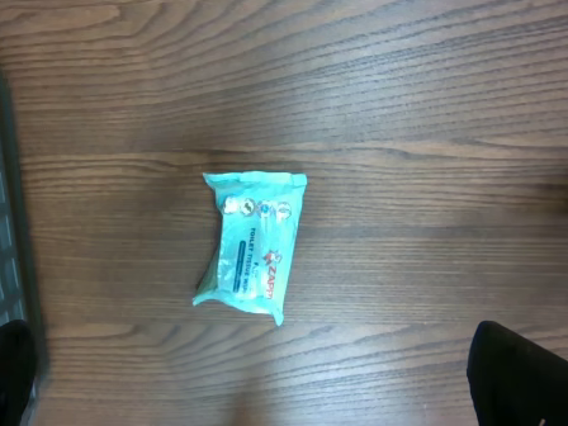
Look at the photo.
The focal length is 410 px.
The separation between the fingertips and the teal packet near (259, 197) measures 25.0 centimetres.
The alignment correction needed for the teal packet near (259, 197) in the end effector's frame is 1.1 centimetres right and 7.8 centimetres down.
